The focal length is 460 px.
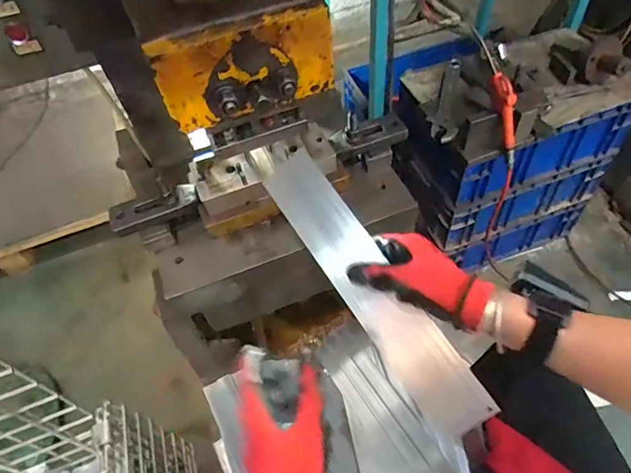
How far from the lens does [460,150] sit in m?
0.891

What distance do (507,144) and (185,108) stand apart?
2.205 ft

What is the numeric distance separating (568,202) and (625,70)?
1.245ft

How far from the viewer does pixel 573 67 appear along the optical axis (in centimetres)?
101.2

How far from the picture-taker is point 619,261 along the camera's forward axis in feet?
4.333

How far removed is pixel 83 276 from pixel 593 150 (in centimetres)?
146.4

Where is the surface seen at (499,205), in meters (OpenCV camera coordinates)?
(0.452, -0.076, 1.101)

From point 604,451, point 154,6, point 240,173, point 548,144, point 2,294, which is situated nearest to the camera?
point 154,6

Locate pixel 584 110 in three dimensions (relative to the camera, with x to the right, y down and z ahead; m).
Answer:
(0.639, -0.299, 1.061)

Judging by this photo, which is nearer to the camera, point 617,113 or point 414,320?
point 414,320

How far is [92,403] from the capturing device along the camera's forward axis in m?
1.346

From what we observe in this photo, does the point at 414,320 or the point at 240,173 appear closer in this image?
the point at 414,320

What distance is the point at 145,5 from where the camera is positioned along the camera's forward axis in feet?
1.235

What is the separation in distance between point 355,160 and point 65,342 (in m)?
1.130

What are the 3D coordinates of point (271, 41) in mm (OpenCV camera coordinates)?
(-40, -179, 422)

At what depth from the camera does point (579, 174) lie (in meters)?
1.150

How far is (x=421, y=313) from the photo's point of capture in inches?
17.16

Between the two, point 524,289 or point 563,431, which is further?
point 563,431

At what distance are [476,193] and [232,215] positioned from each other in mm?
643

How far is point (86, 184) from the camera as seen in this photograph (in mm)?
1589

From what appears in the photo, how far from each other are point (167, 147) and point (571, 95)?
0.912 meters

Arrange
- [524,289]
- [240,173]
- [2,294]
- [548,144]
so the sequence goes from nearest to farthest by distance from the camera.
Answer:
[524,289]
[240,173]
[548,144]
[2,294]

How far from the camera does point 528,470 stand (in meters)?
0.484
